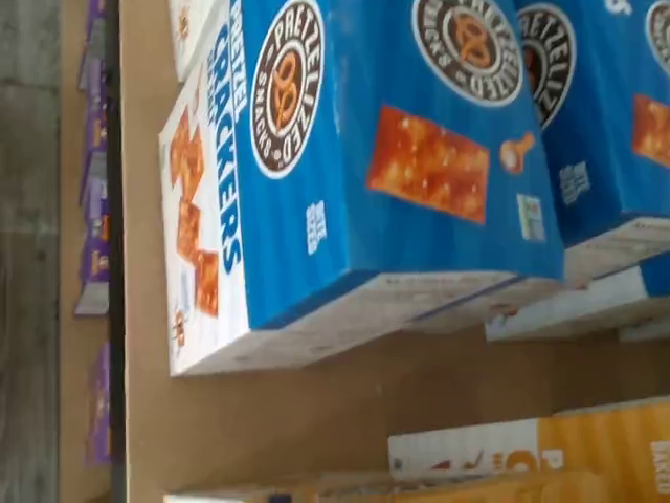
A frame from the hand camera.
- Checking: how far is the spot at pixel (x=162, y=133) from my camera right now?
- 360mm
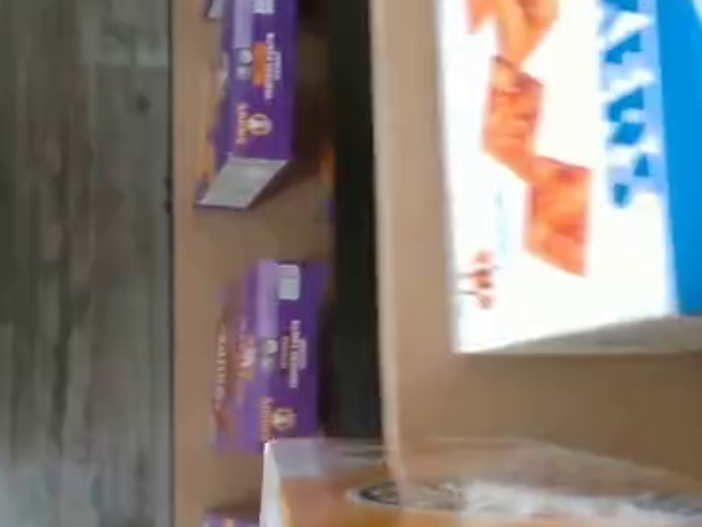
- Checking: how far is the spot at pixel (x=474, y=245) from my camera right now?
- 347mm
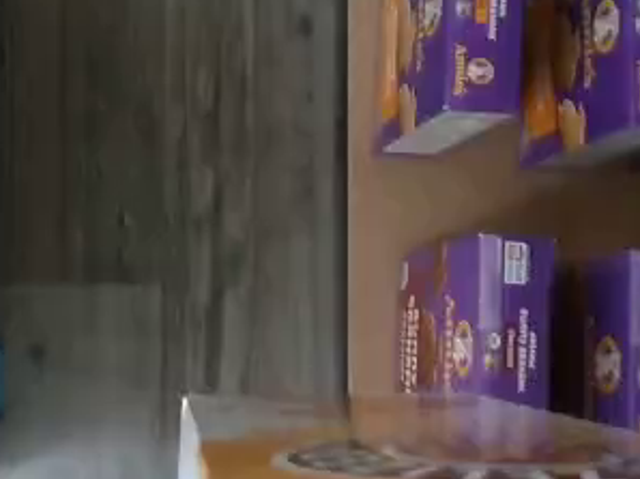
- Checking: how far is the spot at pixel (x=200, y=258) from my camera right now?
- 1017mm
